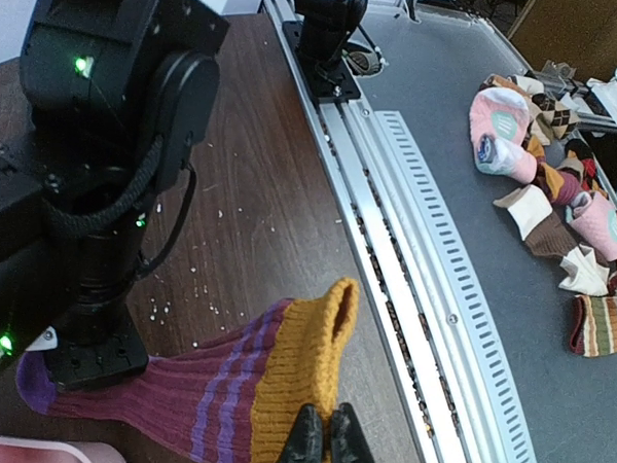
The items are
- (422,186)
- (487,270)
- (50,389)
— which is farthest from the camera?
(422,186)

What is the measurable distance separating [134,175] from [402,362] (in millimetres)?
280

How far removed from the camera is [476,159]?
42.3 cm

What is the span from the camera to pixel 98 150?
0.112 m

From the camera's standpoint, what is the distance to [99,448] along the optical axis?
197mm

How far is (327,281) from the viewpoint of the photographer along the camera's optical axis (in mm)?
326

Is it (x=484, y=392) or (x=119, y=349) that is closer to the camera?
(x=119, y=349)

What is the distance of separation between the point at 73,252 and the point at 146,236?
211mm

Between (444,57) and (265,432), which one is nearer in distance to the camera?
(265,432)

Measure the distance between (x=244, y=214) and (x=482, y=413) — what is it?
31.6 cm

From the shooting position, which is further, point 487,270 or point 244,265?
point 487,270

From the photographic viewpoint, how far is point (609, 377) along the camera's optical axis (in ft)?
1.038

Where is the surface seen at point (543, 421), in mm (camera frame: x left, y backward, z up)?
(-260, -283, -211)

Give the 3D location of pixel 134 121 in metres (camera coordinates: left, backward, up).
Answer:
(0.060, -0.105, 0.038)

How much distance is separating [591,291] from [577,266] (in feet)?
0.205

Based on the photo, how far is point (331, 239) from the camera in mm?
347

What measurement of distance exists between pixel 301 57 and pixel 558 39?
227.3 centimetres

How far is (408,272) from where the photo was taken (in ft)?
1.127

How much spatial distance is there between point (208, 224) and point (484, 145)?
356 millimetres

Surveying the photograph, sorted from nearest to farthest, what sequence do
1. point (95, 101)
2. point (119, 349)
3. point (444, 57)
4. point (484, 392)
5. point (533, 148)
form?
point (95, 101)
point (119, 349)
point (484, 392)
point (533, 148)
point (444, 57)

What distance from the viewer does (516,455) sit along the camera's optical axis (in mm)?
264

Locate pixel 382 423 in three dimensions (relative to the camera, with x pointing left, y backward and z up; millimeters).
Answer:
(-65, -273, -172)

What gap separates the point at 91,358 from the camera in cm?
17.4
